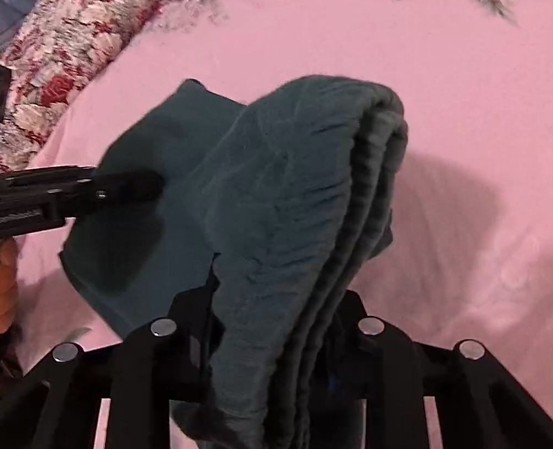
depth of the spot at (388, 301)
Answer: 6.0 inches
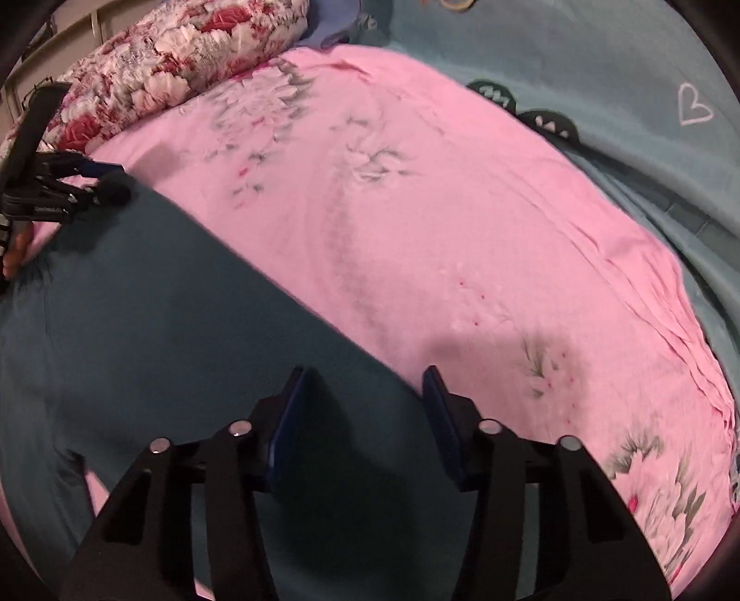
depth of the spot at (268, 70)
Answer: 12.1 inches
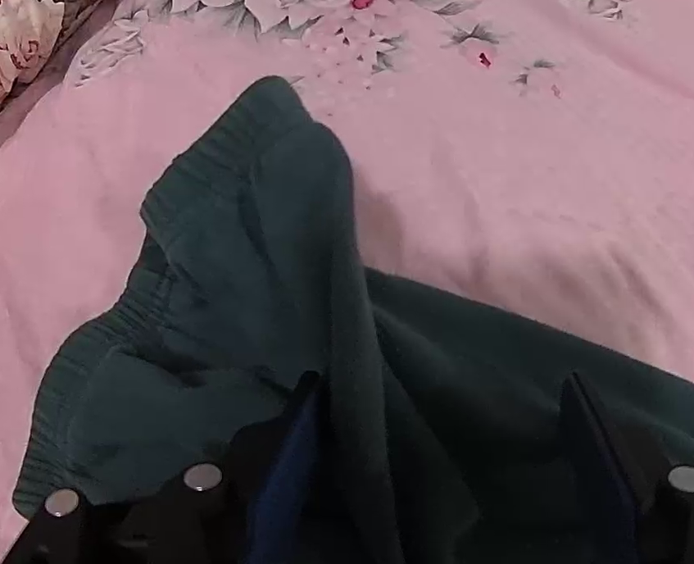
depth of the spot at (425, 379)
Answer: 4.8 inches
